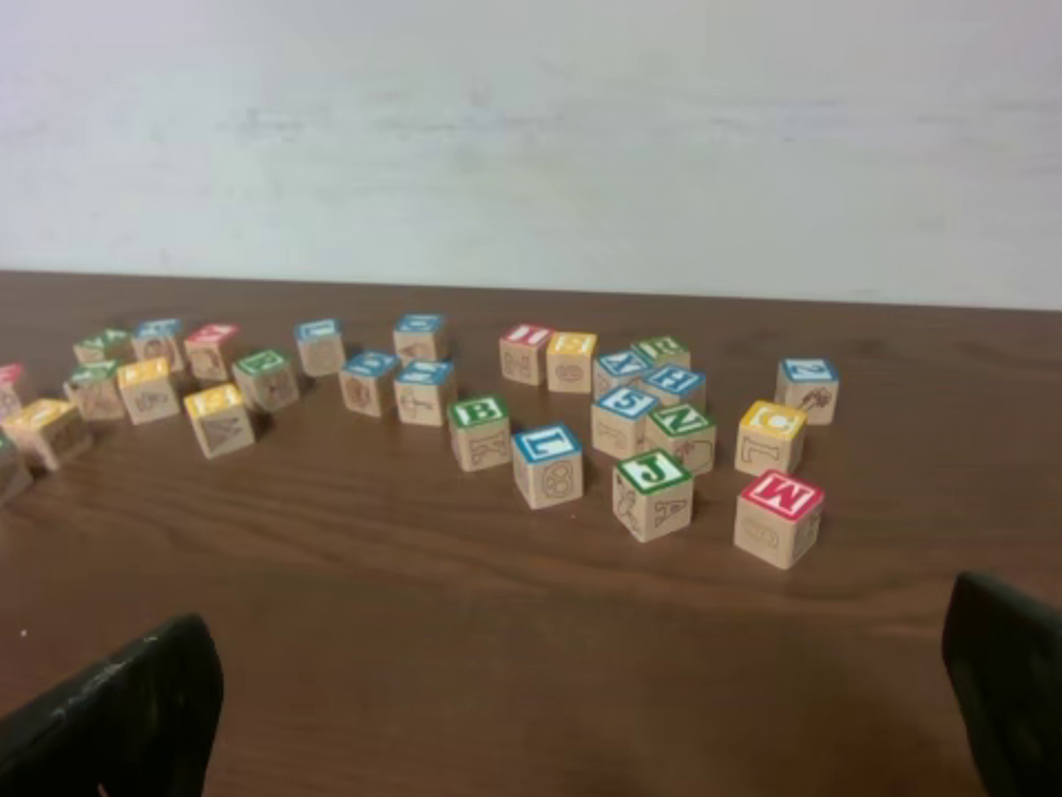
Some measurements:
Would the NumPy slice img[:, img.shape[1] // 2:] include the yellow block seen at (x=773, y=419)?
Yes.

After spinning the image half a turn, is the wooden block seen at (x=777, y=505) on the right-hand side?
No.

